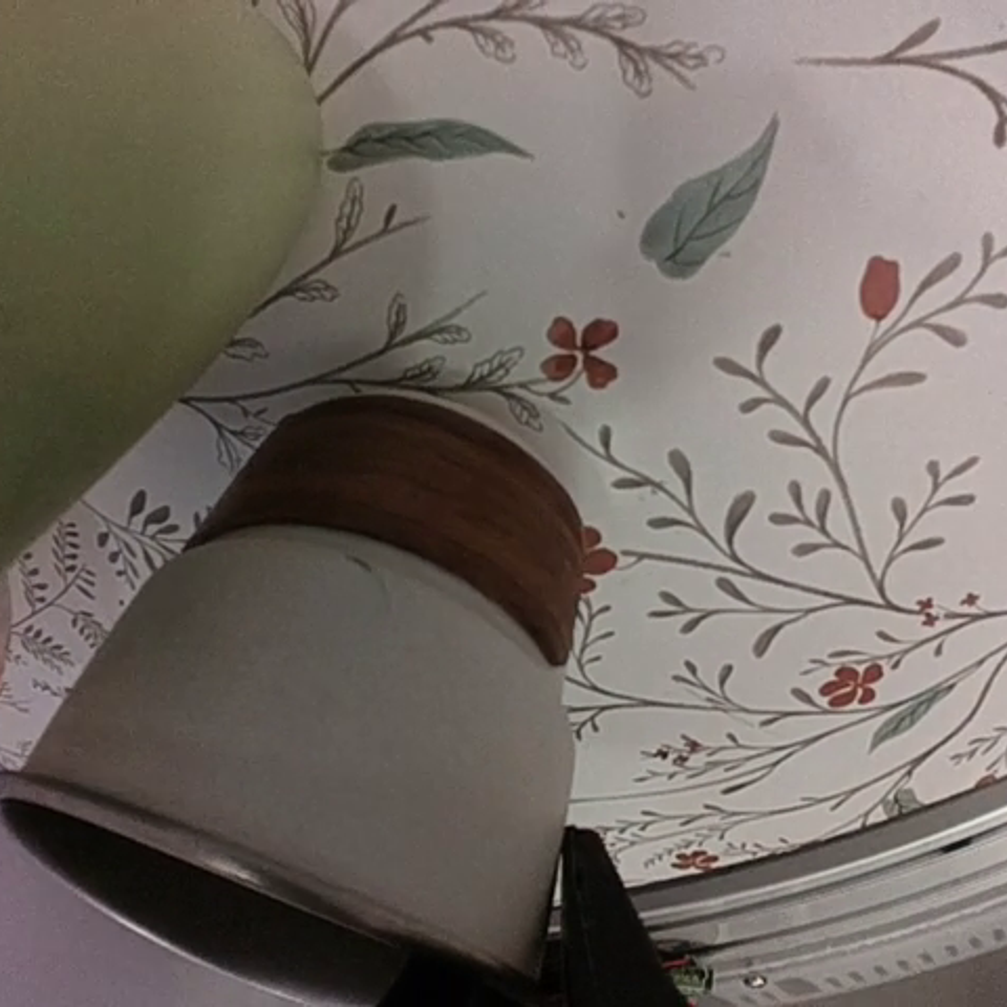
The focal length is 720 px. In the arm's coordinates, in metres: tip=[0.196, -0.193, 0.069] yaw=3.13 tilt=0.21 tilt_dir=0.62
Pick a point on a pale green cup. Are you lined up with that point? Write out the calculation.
Pale green cup: pixel (93, 168)
Spot straight below the gripper: (589, 569)
Offset right in the picture ~ -0.040 m
Offset up in the picture ~ 0.091 m
Picture right, in the arm's axes = (cos(yaw), sin(yaw)) = (cos(3.13), sin(3.13)) = (-1.000, 0.012)
Picture up, in the arm's axes = (-sin(yaw), cos(yaw)) = (-0.012, -1.000)
Move = offset right * picture right + offset up * picture up = -0.040 * (-1.000, 0.012) + 0.091 * (-0.012, -1.000) = (0.039, -0.091) m
Goal = tip + move = (0.196, -0.193) + (0.039, -0.091) = (0.235, -0.284) m
Length of the move = sqrt(0.039**2 + (-0.091)**2) = 0.099 m
Lined up (within 0.02 m)? 0.099 >= 0.02, so no
